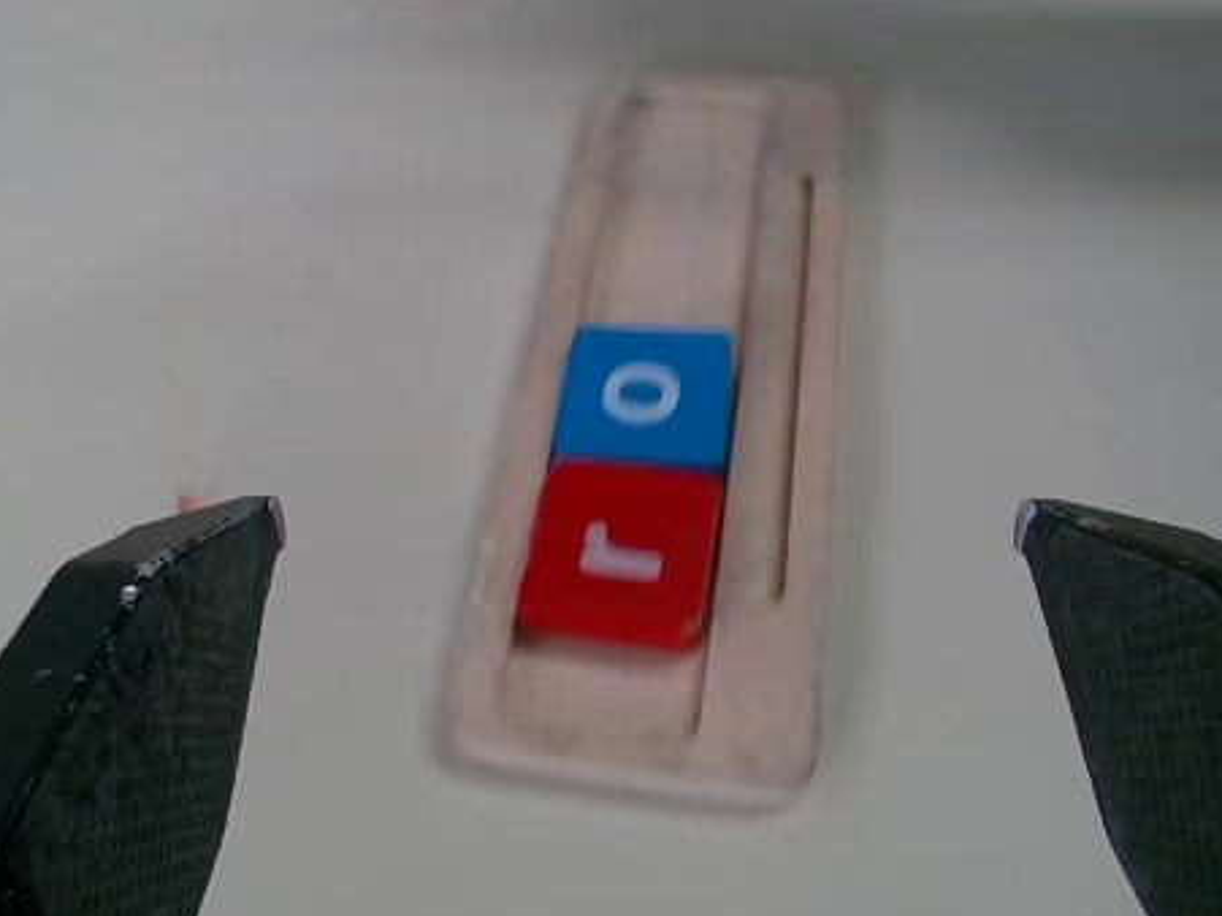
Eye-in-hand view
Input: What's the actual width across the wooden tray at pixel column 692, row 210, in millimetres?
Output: 59 mm
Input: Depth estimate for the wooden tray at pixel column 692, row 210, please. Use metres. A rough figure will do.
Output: 0.23 m
